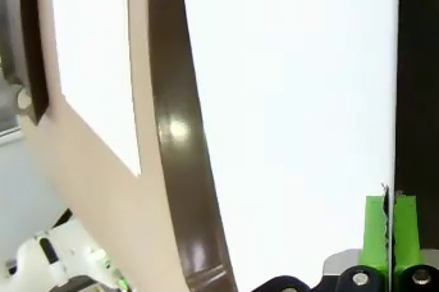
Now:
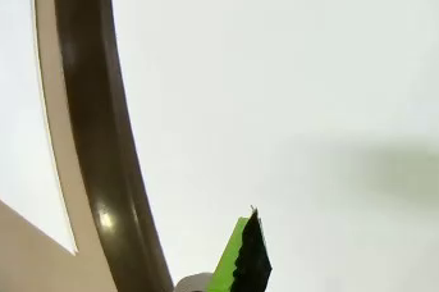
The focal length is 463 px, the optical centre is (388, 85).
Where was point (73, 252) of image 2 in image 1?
[136, 173]
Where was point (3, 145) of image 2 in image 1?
[80, 53]
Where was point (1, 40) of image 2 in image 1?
out of view
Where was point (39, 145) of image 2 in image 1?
[117, 59]
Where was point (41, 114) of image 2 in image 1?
[123, 28]
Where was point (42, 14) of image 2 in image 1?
out of view
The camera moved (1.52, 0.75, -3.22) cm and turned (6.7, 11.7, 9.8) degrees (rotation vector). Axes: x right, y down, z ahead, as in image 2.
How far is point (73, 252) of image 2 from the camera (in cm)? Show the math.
In image 1: (136, 173)
Lens distortion: too large to triangulate
Depth by eye ≈ 33.7 cm
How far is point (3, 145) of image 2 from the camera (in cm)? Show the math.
In image 1: (80, 53)
Lens distortion: too large to triangulate
Depth by eye ≈ 35.7 cm
